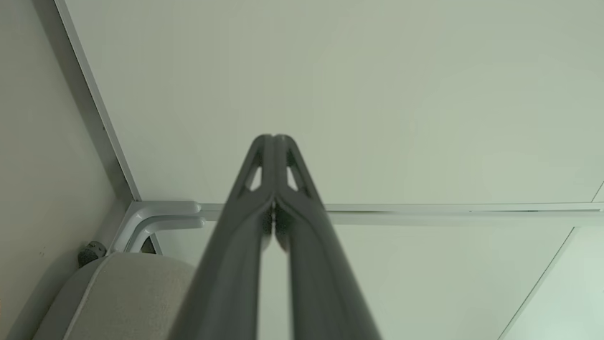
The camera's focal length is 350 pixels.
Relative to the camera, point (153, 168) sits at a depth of 845mm.
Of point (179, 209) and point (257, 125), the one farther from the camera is point (179, 209).
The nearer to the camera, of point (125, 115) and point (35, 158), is point (35, 158).
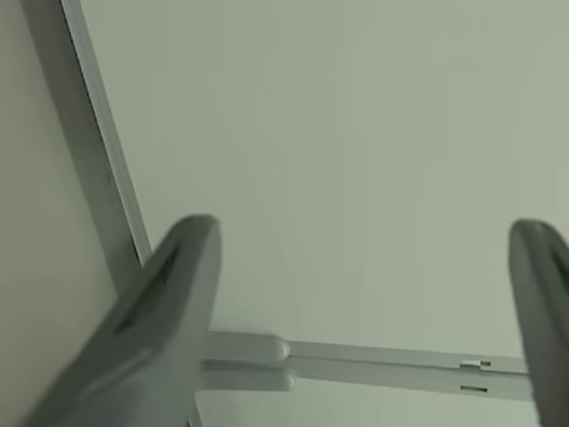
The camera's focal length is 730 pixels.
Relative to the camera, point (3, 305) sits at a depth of 775mm.
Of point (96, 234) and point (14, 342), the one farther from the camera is point (96, 234).
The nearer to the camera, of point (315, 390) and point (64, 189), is point (64, 189).
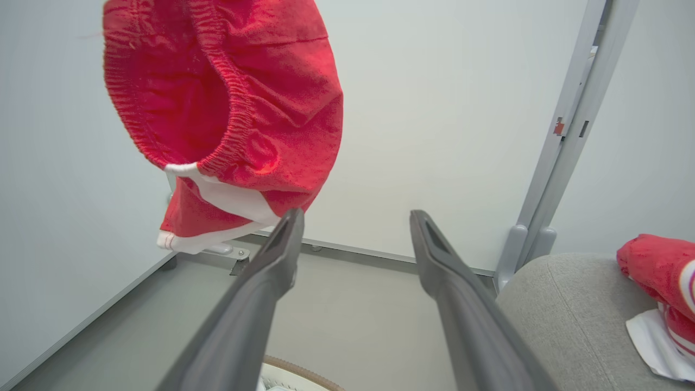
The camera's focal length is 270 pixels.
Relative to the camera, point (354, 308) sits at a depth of 714mm.
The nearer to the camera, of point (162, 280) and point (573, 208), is point (573, 208).
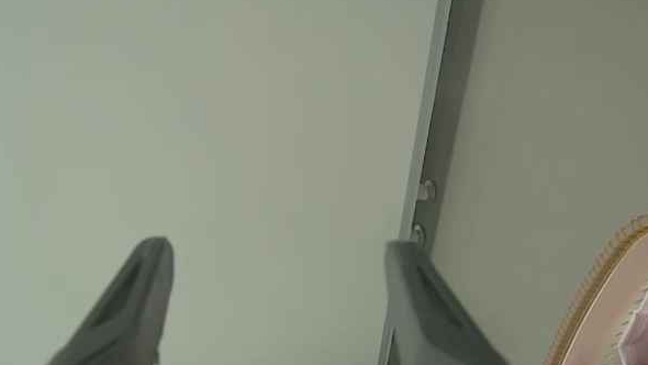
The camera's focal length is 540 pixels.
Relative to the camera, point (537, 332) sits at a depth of 731mm.
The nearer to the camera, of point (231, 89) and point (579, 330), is point (579, 330).
